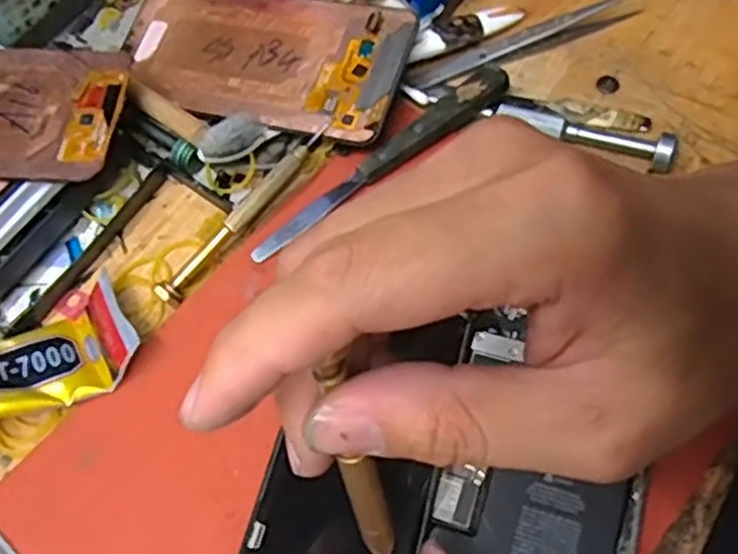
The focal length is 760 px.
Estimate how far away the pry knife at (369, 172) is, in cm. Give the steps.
Opposite edges: (253, 263), (505, 72)
Real size across the line of sight: about 14.3 cm
Apparent size = sqrt((505 - 253)^2 + (263 - 72)^2) = 316 px
Depth = focal length * real size / apparent size = 760 * 14.3 / 316 = 34.4 cm
